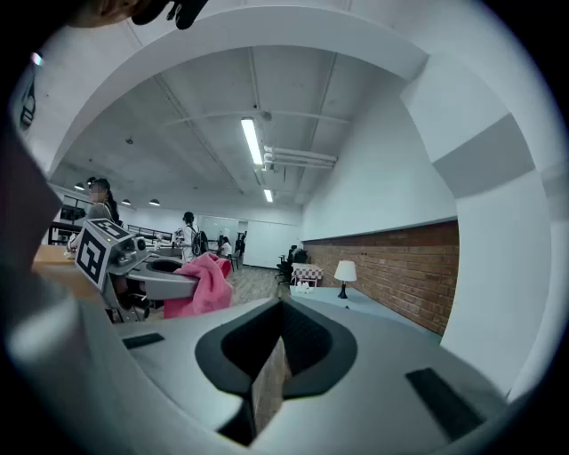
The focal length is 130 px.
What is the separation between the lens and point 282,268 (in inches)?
155.84

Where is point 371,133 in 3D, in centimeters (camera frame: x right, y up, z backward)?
(91.3, 95.6, -107.4)

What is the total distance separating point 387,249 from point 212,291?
1.34m

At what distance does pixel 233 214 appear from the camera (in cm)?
505.2

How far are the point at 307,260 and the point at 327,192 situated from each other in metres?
2.23

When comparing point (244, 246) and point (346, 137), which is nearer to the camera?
point (346, 137)

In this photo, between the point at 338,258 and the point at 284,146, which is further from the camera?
the point at 284,146

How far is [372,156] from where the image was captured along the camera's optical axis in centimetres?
108.3

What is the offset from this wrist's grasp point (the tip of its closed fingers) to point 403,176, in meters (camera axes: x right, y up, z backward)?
(0.859, 0.404, -0.620)

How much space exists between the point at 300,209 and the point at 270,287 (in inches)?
128.78

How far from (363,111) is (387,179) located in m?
1.02

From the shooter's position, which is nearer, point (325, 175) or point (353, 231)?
point (353, 231)

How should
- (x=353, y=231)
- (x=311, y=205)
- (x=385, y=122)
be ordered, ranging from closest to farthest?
(x=385, y=122) < (x=353, y=231) < (x=311, y=205)

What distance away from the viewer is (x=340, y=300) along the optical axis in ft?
3.50

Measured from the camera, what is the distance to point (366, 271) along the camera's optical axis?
1253mm

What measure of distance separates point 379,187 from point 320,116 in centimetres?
126.6

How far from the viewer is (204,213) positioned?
4863 mm

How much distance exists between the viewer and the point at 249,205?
5.20 m

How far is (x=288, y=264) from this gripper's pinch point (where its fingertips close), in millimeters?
4050

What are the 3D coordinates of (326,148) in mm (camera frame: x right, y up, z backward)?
(813, 1438, -2227)

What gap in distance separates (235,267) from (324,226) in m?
3.67

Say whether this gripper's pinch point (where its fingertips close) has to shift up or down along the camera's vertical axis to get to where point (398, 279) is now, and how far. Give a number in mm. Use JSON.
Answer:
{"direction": "down", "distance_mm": 371}

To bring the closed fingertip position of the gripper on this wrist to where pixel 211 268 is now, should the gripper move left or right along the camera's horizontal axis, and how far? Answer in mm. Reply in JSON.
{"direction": "left", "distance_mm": 93}

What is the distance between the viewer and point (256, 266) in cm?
504.8

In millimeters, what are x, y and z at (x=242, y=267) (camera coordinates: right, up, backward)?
(-1534, -1587, -4754)

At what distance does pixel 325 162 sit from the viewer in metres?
2.15

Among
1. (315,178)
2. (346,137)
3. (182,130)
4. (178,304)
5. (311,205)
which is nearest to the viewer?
(178,304)
